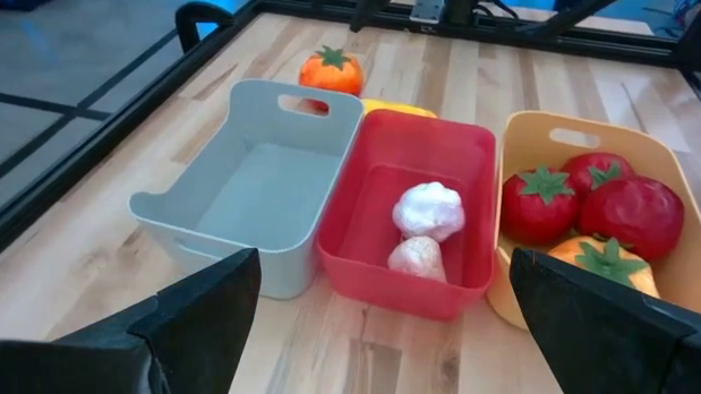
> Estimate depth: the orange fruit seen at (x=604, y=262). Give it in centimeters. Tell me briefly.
From where the picture was taken, the orange fruit seen at (x=604, y=262) is about 25.7cm away.
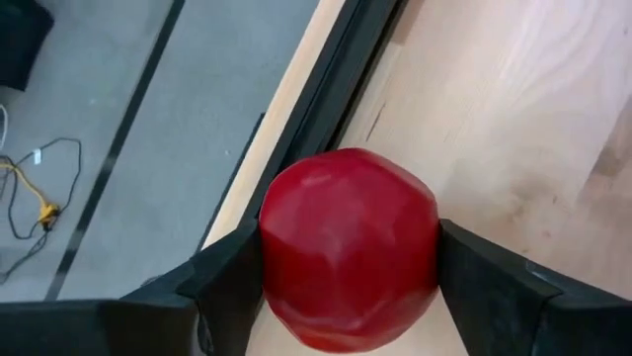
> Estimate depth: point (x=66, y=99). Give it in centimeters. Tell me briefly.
From where the picture was taken, point (x=66, y=99) is about 160.2cm away.
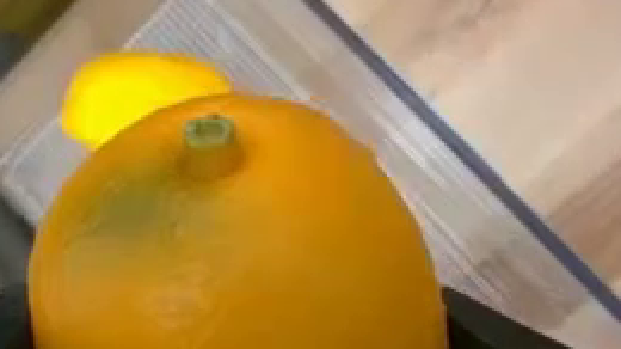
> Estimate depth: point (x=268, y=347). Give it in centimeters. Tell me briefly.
From where the picture was taken, point (x=268, y=347) is about 7.8cm away.
